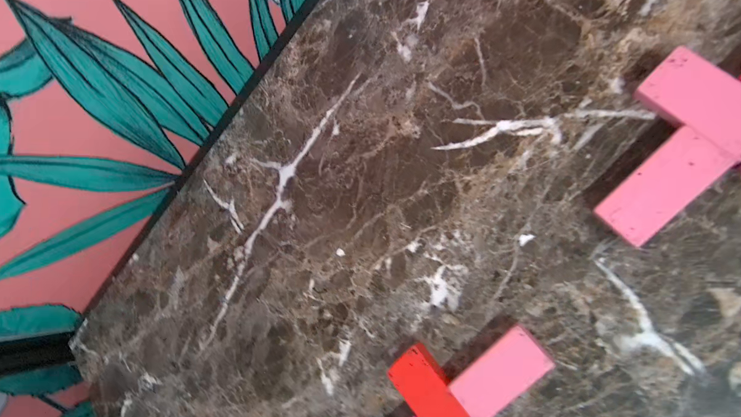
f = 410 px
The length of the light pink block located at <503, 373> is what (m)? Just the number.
0.061
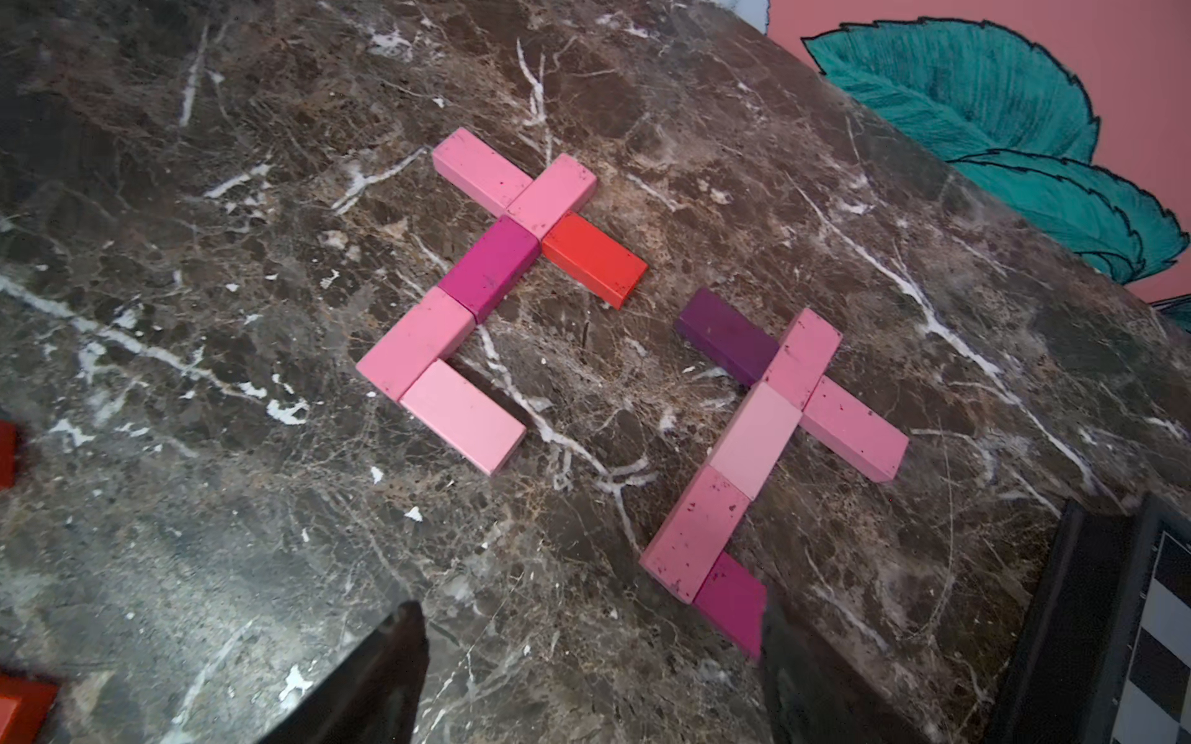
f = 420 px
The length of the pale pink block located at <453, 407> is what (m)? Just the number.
0.061
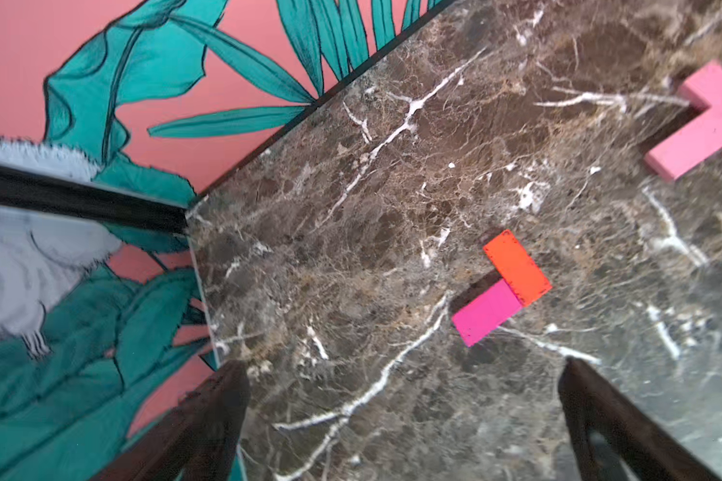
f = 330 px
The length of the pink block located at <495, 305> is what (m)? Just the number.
0.060
